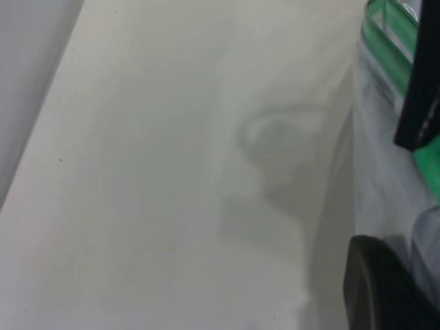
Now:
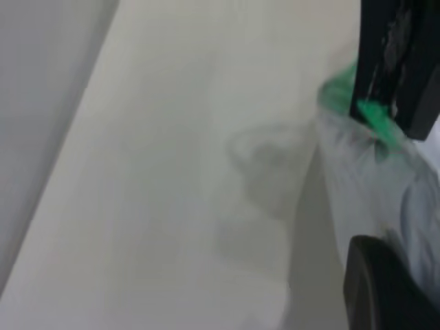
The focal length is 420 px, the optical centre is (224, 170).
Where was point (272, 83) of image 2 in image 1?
[276, 32]
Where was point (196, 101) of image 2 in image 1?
[186, 55]
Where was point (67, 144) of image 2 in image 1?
[41, 106]
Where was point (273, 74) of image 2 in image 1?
[277, 21]
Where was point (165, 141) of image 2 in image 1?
[150, 102]
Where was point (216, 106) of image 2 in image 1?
[209, 60]
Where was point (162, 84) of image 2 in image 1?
[148, 36]
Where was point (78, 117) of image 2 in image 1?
[54, 75]
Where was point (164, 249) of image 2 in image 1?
[147, 229]
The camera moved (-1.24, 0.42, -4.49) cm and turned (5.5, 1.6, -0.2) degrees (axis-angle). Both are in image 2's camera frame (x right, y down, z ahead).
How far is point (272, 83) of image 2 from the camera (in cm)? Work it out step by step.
Match in image 1: (276, 32)
Lens distortion: small
Corrected for the turn = (276, 32) rotated by (-5.5, -1.6, 0.2) degrees = (263, 76)
Disparity in x = 263 − 272 = -9 px, too small to triangulate
Estimated depth ≈ 36.5 cm
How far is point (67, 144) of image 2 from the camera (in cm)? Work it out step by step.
Match in image 1: (41, 106)
Lens distortion: small
Corrected for the turn = (41, 106) rotated by (-5.5, -1.6, 0.2) degrees = (29, 146)
Disparity in x = 29 − 67 = -38 px
Pixels from centre = 29 − 224 = -195 px
Depth = (focal length × move right − pixels from centre × move ahead) ÷ disparity = (420 × (-1.24) − (-195) × (-4.49)) ÷ (-38) = (-520.8 − 875.55) ÷ (-38) = -1396.35 ÷ (-38) = 36.7 cm
